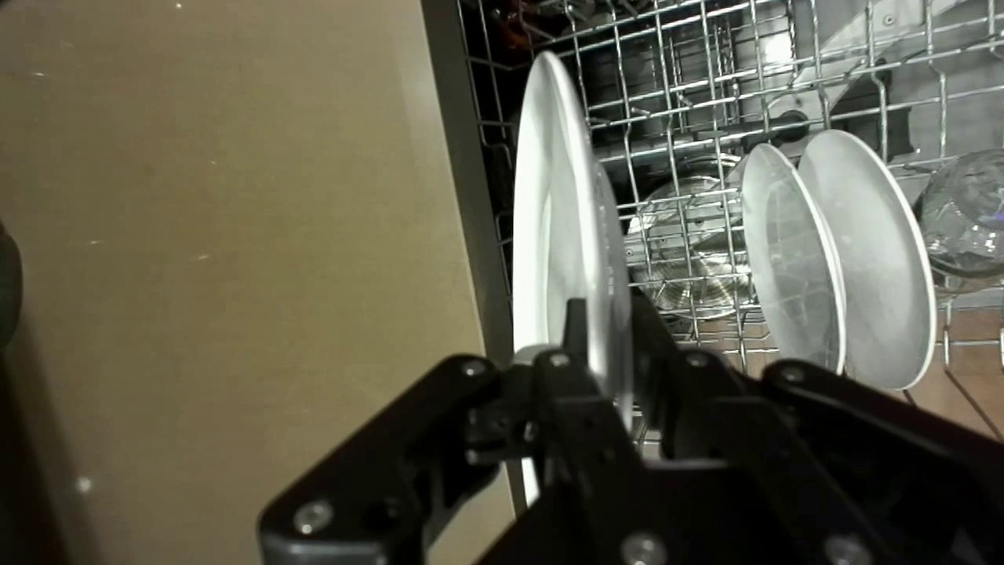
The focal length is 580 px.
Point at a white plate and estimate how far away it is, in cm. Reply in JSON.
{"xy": [852, 185], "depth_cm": 40.4}
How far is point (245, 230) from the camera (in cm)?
38.8
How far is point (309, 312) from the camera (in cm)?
37.8
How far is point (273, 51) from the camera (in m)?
0.346
